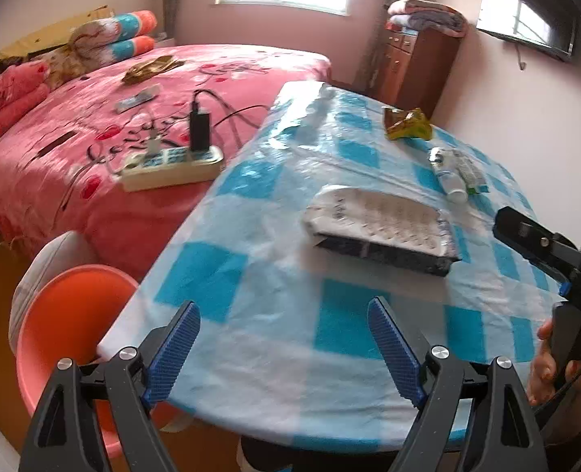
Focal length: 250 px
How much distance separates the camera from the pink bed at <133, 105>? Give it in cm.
about 57.8 cm
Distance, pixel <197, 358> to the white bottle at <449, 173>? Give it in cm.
about 34.5 cm
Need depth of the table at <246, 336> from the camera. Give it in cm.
about 14.3 cm
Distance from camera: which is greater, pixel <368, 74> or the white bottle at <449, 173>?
pixel <368, 74>
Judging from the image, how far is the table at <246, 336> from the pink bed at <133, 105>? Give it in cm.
about 78.5 cm
